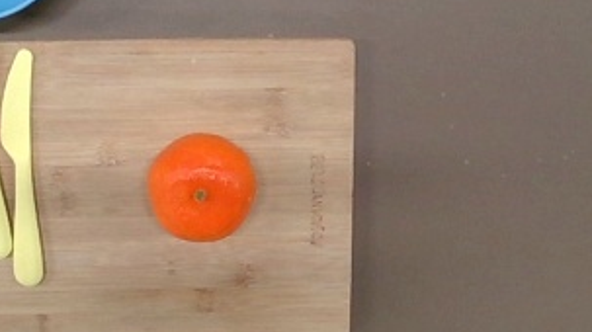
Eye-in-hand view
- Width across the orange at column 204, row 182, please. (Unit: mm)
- 72 mm.
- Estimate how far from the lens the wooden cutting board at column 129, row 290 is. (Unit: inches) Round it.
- 22 in.
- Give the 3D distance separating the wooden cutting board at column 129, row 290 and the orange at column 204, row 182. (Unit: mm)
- 125 mm.
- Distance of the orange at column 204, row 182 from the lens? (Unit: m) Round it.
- 0.50 m.
